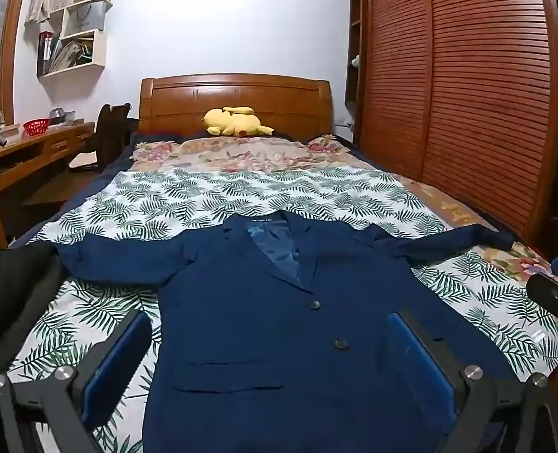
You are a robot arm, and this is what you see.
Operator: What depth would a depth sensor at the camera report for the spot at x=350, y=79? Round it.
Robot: Depth: 2.0 m.
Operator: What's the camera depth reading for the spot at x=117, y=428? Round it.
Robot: It's roughly 0.2 m from the lens.
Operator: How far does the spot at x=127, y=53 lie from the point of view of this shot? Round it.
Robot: 1.6 m, roughly.
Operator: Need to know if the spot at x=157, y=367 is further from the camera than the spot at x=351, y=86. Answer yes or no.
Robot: no
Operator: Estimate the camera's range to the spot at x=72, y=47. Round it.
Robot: Approximately 1.3 m.
